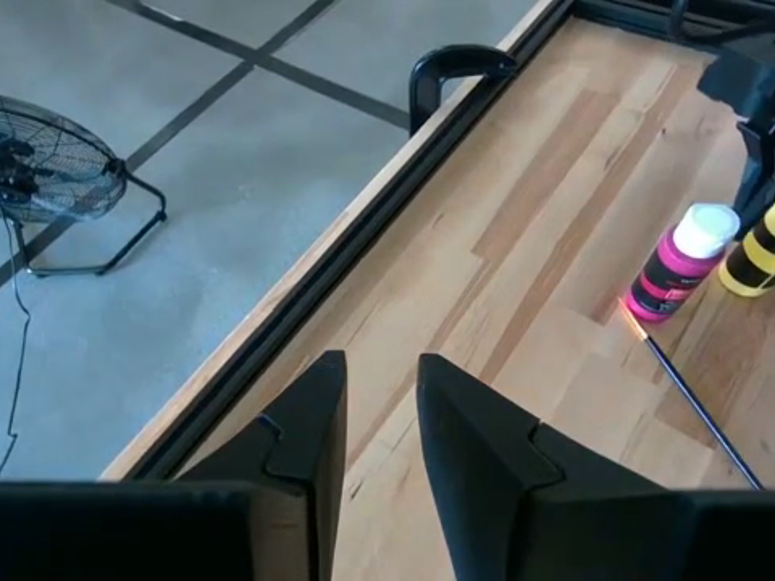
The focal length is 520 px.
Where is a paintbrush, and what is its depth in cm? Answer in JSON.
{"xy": [630, 317], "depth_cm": 37.4}
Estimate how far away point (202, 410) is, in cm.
36.4
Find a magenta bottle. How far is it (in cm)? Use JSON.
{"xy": [683, 259], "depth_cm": 31.1}
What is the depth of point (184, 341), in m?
1.421
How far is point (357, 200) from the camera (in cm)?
45.0
